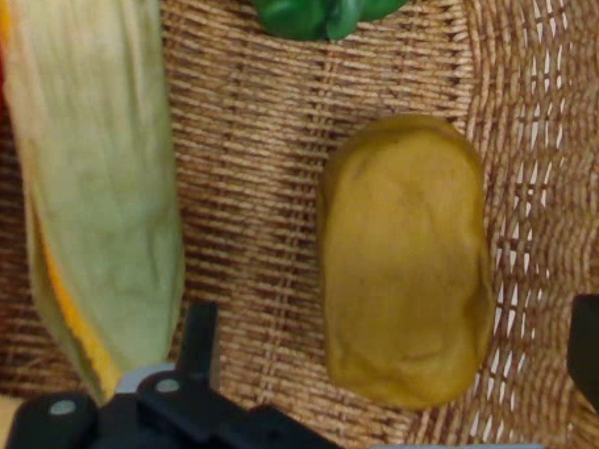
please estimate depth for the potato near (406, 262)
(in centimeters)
I'd estimate 23.9 centimeters.
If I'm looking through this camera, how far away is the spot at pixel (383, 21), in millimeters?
Roughly 298 millimeters.
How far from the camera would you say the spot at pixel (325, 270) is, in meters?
Looks like 0.241 meters.
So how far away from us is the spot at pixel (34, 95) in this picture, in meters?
That's 0.246 meters.
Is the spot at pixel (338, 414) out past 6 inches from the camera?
Yes
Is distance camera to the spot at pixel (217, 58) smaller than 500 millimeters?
Yes
